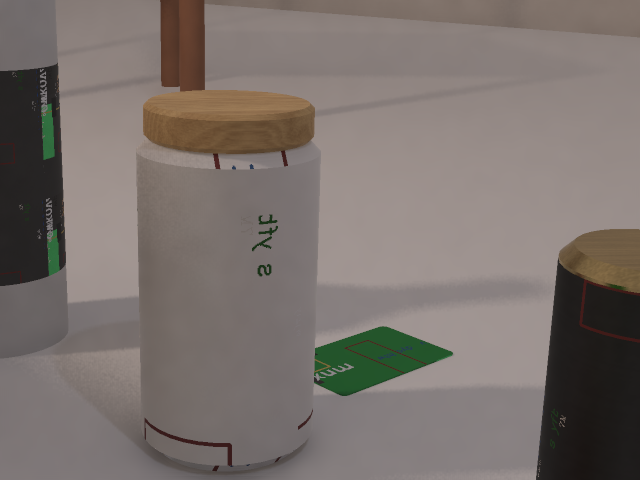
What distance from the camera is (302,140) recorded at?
16.14 inches

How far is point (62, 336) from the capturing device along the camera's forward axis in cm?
56.9

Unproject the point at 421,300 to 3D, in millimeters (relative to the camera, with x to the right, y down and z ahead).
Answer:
(64, 38, 649)

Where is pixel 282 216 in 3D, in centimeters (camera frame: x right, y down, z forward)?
(-1.5, -0.9, 40.6)

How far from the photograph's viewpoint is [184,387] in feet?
1.380

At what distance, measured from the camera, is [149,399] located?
0.437m

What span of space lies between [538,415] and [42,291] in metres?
0.263

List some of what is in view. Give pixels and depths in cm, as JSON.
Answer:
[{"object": "card", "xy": [371, 359], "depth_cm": 55.3}]

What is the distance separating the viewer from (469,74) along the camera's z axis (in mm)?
1774

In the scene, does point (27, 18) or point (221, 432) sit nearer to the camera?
point (221, 432)

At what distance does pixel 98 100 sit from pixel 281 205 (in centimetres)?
102.8

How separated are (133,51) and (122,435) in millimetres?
1582

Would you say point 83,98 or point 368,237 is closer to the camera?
point 368,237

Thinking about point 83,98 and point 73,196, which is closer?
point 73,196

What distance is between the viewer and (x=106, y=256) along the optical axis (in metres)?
0.717

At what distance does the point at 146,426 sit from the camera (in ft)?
1.456

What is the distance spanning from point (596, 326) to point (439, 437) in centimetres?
20.0

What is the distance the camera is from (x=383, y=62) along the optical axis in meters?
1.909
